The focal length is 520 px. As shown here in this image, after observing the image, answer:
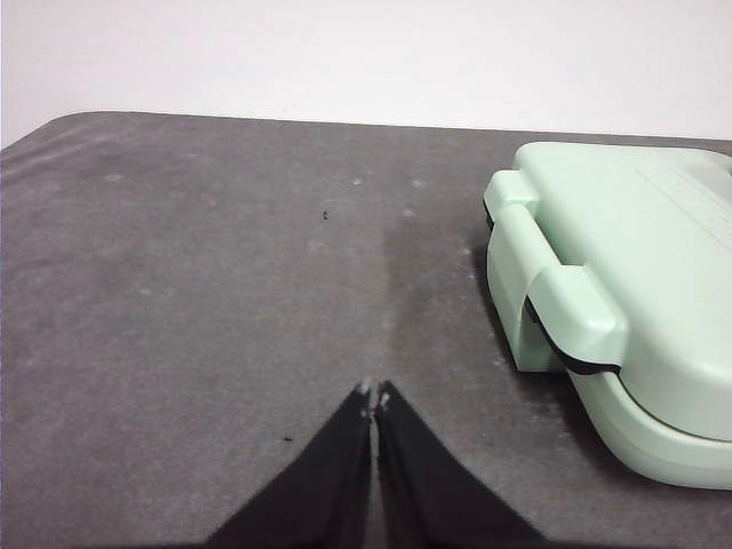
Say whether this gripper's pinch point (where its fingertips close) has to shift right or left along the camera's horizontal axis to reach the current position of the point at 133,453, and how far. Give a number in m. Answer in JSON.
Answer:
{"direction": "left", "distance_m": 0.114}

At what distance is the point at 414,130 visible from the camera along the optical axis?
67.7 centimetres

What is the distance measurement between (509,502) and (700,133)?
69.4 centimetres

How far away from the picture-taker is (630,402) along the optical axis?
21.5 cm

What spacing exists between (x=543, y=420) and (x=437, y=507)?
0.729 ft

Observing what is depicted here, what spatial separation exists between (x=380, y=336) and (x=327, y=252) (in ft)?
0.355

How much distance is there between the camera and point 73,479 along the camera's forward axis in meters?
0.231

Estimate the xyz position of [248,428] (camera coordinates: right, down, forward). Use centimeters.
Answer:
(-6.3, 7.7, 26.1)

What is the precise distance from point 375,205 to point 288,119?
27.3cm

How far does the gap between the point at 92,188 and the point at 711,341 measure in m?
0.490

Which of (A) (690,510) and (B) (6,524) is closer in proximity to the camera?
(B) (6,524)

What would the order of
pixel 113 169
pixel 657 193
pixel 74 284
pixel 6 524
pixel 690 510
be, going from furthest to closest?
pixel 113 169
pixel 74 284
pixel 657 193
pixel 690 510
pixel 6 524

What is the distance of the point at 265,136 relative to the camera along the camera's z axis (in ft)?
2.051

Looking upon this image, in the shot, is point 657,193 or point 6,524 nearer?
point 6,524

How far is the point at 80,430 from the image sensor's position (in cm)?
25.4

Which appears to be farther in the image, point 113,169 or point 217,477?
point 113,169

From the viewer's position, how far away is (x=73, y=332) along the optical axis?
12.32 inches

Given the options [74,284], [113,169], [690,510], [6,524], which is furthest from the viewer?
[113,169]

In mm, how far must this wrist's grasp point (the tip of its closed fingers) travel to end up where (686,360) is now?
134

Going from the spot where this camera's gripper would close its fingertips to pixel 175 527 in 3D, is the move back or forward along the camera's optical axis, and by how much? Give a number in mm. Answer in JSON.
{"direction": "forward", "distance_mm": 93}

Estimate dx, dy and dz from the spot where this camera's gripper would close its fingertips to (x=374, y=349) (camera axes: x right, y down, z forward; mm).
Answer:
(-1, 16, 192)

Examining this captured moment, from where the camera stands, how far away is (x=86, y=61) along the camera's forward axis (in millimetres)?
637

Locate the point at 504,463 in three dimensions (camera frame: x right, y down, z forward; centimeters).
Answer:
(6.2, 9.1, 25.0)

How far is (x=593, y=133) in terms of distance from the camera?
0.716 m

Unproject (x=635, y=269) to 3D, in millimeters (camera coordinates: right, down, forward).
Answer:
(119, -3, 238)

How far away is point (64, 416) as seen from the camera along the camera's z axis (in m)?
0.260

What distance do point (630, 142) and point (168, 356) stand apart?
0.637 metres
